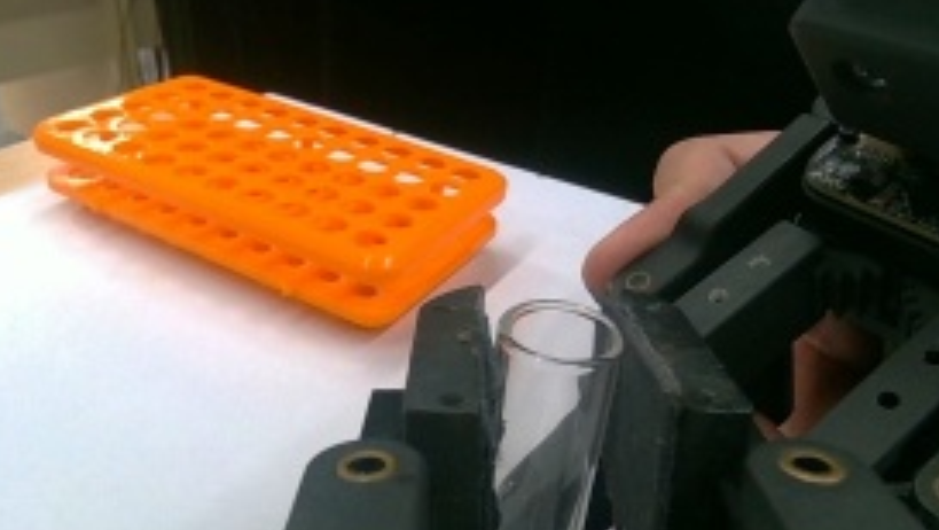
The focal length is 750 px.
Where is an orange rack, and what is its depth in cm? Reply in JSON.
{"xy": [328, 208], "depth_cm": 36.0}
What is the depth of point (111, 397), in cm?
31.1
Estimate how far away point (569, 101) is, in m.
1.07
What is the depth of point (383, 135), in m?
0.44
